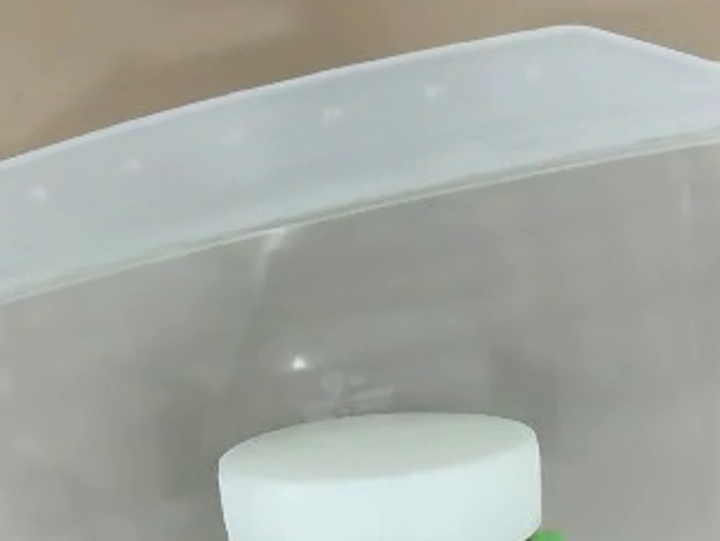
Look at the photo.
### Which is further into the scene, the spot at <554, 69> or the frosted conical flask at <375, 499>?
Of the spot at <554, 69> and the frosted conical flask at <375, 499>, the more distant from the viewpoint is the frosted conical flask at <375, 499>.

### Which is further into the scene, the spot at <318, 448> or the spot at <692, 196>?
Of the spot at <318, 448> and the spot at <692, 196>, the more distant from the viewpoint is the spot at <692, 196>.

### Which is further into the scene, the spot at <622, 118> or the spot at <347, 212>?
Of the spot at <622, 118> and the spot at <347, 212>, the more distant from the viewpoint is the spot at <347, 212>.

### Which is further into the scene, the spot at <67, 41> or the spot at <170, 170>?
Of the spot at <67, 41> and the spot at <170, 170>, the more distant from the viewpoint is the spot at <67, 41>.

